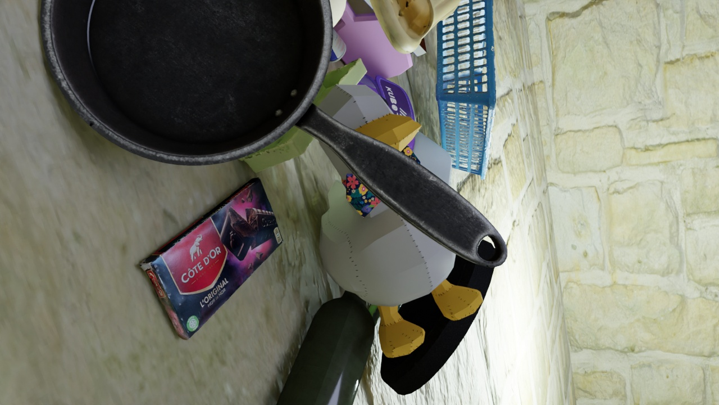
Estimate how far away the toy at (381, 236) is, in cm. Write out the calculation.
Opposite edges: (348, 85), (411, 353)
Actual span ≈ 27.5 cm
Apparent span = √((411 − 348)² + (353 − 85)²) = 275 px
Focal length ≈ 520 px
Depth = focal length × actual span / apparent span = 520 × 27.5 / 275 = 52.0 cm
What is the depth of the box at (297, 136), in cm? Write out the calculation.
Opposite edges: (255, 172), (364, 65)
Actual span ≈ 15.8 cm
Apparent span = √((364 − 255)² + (172 − 65)²) = 153 px
Depth = focal length × actual span / apparent span = 520 × 15.8 / 153 = 53.7 cm
